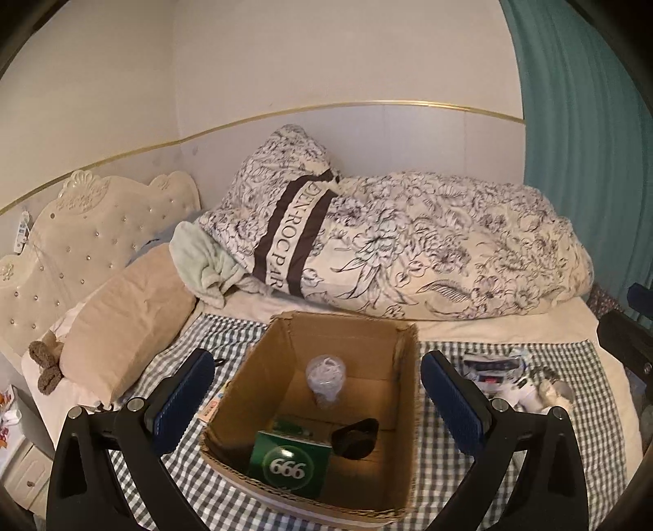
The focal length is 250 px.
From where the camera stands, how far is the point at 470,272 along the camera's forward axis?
50.6 centimetres

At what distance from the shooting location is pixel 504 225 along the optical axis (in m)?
0.597

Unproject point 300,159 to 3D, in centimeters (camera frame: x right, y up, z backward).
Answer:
(-5.3, 40.9, -78.2)

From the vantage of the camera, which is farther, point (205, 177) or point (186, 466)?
point (205, 177)

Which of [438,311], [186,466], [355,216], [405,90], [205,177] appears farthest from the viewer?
[205,177]

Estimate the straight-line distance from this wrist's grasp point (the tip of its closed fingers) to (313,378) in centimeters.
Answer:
26.0

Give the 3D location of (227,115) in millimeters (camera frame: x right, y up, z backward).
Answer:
(-532, 978, -1194)

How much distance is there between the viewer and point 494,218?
0.621 meters

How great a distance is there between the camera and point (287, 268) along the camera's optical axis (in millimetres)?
573

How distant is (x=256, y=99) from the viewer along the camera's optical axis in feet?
3.608

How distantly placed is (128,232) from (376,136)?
53.12 inches

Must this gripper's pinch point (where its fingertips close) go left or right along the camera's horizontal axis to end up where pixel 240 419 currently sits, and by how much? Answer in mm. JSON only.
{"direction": "left", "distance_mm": 103}

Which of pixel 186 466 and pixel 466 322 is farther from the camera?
pixel 466 322

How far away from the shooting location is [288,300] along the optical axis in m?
0.701

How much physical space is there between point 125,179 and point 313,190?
116.9 cm

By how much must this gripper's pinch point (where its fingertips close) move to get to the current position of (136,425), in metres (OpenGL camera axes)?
(-0.056, -0.010, 0.078)

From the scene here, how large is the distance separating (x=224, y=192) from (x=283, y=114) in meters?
0.635

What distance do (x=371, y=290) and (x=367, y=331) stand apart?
0.175 meters

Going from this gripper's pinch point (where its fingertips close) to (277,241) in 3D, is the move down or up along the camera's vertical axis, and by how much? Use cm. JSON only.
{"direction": "up", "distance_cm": 12.5}

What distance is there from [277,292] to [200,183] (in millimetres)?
1233

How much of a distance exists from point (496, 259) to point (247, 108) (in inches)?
54.86

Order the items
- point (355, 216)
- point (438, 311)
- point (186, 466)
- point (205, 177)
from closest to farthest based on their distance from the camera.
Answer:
point (186, 466)
point (438, 311)
point (355, 216)
point (205, 177)

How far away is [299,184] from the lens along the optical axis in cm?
63.4

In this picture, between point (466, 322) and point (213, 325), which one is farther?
point (213, 325)

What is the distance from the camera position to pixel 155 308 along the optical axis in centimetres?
55.9

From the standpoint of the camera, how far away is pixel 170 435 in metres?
0.062

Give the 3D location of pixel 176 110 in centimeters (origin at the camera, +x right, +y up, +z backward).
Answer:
(-96.9, 117.9, -124.7)
